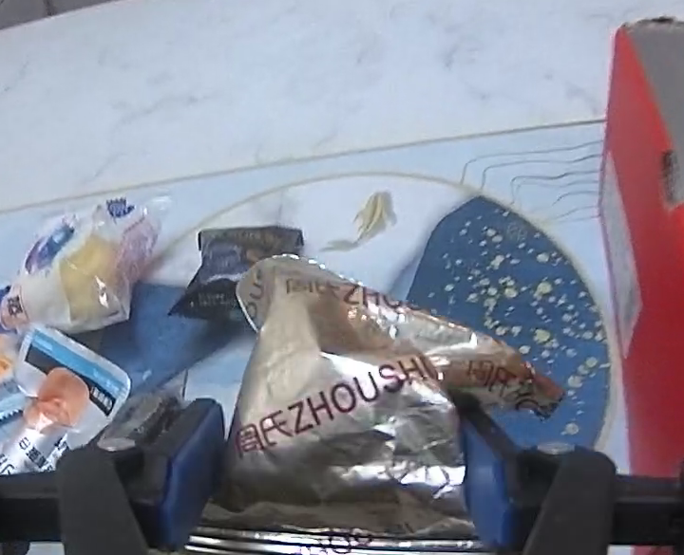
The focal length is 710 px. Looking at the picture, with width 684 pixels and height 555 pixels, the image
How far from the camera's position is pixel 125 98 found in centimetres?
51.3

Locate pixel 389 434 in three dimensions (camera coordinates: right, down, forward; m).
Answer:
(0.009, 0.029, 0.128)

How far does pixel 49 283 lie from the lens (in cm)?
31.6

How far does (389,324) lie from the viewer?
145mm

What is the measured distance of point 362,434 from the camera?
128mm

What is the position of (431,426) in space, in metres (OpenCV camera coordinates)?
(0.016, 0.027, 0.128)

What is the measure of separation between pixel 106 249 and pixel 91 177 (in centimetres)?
13.2

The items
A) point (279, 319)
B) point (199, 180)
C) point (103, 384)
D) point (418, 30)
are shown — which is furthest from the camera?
point (418, 30)

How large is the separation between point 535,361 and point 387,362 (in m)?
0.189

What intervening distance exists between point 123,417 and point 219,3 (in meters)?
0.454

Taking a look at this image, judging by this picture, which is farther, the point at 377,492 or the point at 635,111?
the point at 635,111

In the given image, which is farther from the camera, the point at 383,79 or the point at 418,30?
the point at 418,30

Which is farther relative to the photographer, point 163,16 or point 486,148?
point 163,16

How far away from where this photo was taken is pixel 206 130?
0.463m

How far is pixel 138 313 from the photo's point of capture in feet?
1.179

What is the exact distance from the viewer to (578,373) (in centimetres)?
29.8

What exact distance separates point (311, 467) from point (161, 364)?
221 mm

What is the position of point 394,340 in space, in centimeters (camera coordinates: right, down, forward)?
(1.0, 1.3, 14.1)

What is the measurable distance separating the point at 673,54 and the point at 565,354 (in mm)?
148

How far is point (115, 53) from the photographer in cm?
56.6

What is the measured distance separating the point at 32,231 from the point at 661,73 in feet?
1.221

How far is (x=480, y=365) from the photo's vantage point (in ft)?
0.461

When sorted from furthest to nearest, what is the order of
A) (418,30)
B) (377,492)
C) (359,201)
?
(418,30)
(359,201)
(377,492)
